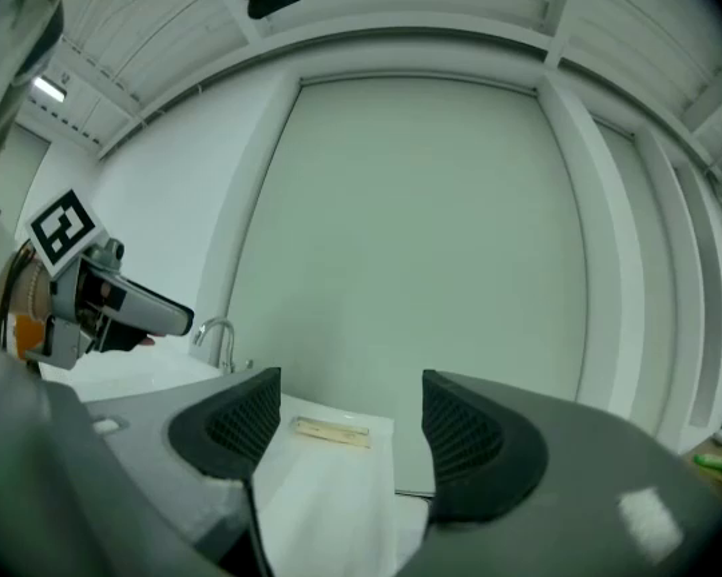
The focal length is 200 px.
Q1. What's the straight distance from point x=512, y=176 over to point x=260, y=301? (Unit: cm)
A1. Estimated: 118 centimeters.

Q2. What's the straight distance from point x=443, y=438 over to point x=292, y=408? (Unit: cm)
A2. Estimated: 60 centimeters.

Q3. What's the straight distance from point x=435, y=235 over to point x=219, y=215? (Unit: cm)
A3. Estimated: 84 centimeters.

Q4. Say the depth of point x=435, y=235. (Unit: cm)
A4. Approximately 70 centimeters.

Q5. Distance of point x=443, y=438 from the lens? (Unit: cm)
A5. Close to 7 centimeters.

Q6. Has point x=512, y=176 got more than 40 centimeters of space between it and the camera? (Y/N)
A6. Y

